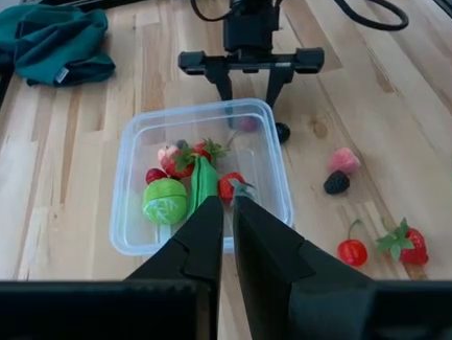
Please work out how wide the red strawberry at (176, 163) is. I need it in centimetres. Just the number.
4.0
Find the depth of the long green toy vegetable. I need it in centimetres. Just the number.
39.4
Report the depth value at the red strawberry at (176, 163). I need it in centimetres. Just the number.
41.1
